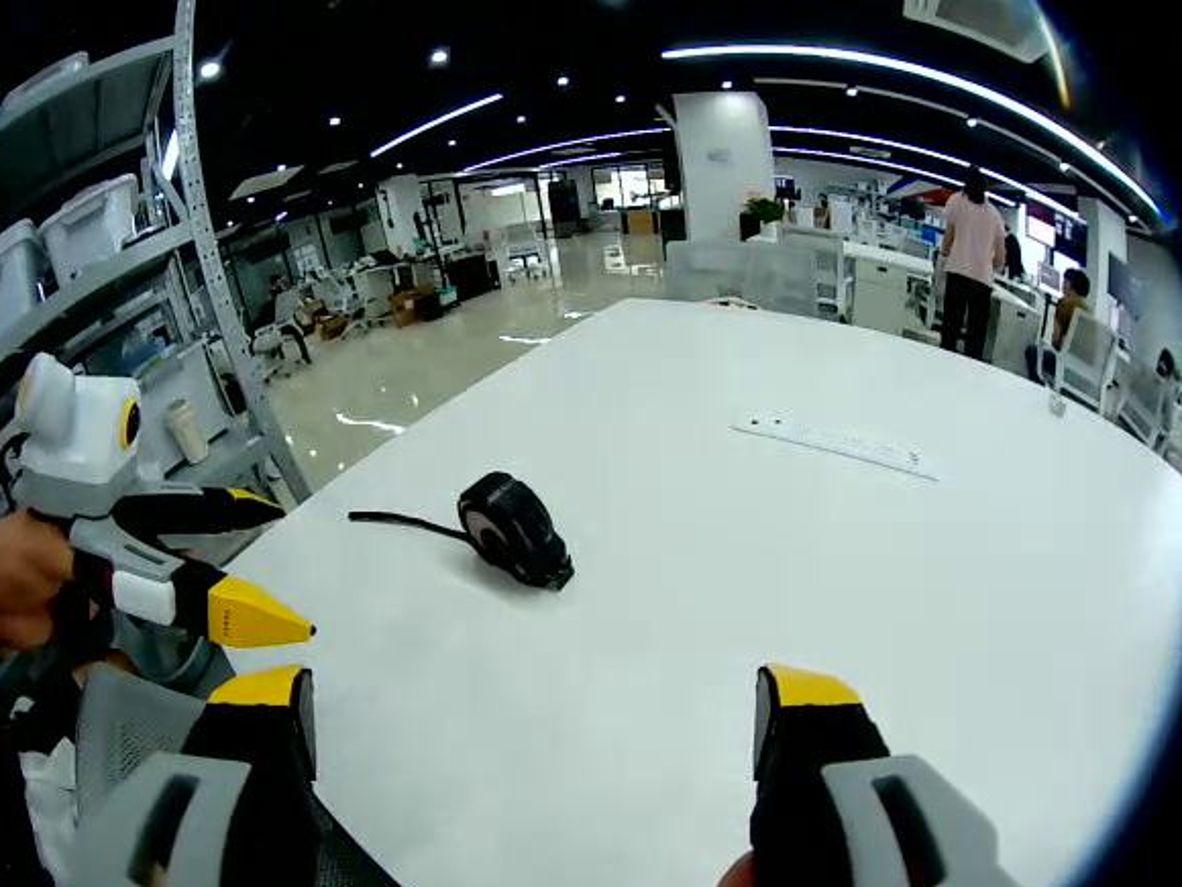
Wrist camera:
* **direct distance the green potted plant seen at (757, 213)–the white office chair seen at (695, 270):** 303 centimeters
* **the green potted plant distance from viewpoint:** 301 centimeters
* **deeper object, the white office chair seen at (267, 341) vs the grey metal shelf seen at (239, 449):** the white office chair
